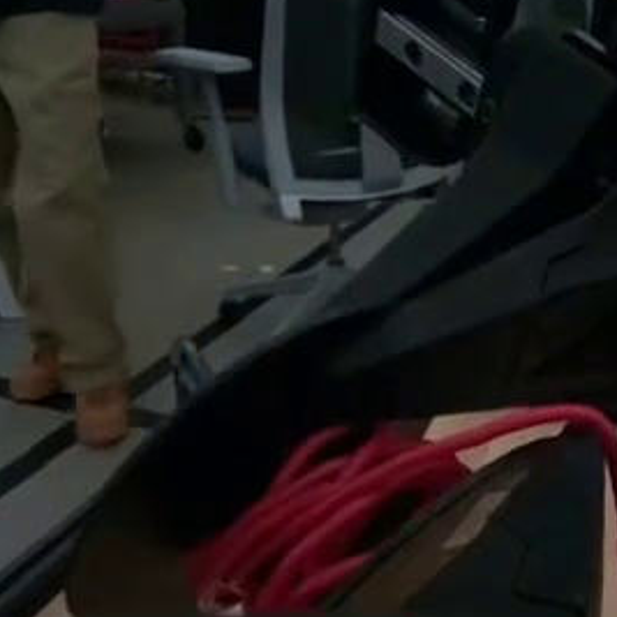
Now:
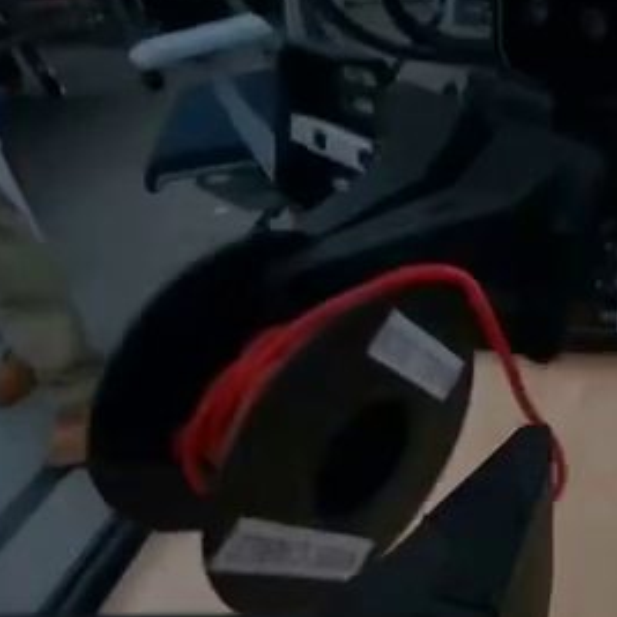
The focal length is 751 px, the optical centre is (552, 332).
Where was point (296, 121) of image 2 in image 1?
moved
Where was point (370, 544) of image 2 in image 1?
moved
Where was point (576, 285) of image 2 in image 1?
moved
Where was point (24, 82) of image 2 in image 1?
hidden
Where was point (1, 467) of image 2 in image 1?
out of view
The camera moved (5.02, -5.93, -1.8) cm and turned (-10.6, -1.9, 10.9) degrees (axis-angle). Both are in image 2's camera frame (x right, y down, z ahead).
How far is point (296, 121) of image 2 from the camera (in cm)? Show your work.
Match in image 1: it moved, so can't triangulate
Estimated depth ~ 24.3 cm
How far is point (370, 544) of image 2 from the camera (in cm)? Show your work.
Match in image 1: it moved, so can't triangulate
Estimated depth ~ 15.6 cm
